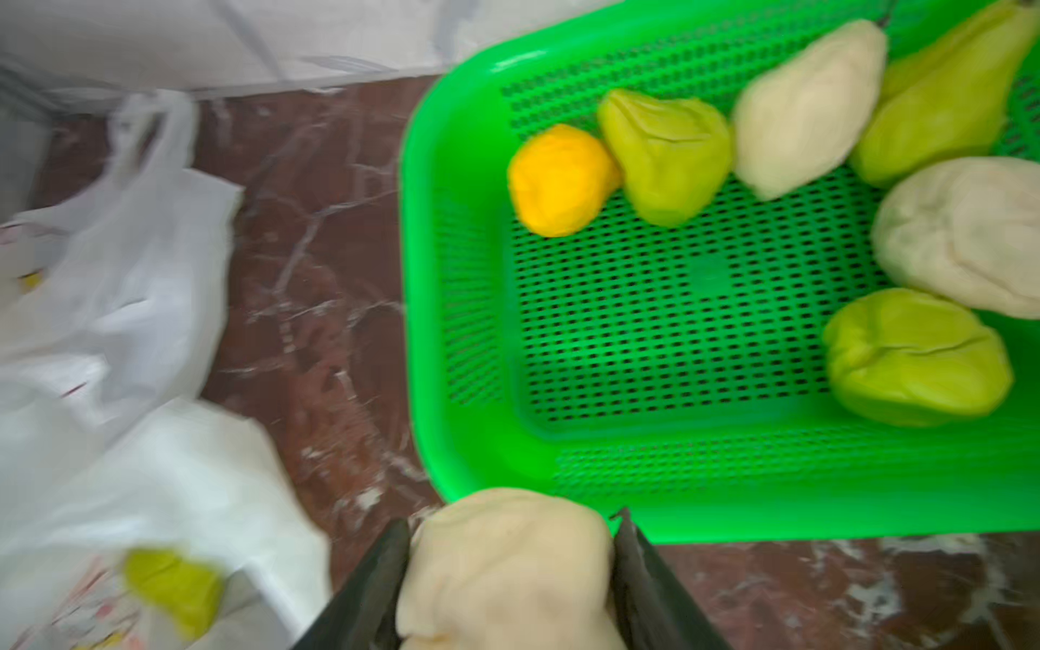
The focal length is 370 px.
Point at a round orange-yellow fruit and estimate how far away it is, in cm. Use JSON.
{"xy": [565, 172], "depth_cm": 23.1}
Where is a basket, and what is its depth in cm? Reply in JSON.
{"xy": [615, 355], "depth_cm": 26.8}
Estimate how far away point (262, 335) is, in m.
0.35
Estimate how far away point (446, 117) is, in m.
0.23
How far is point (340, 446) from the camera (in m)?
0.31
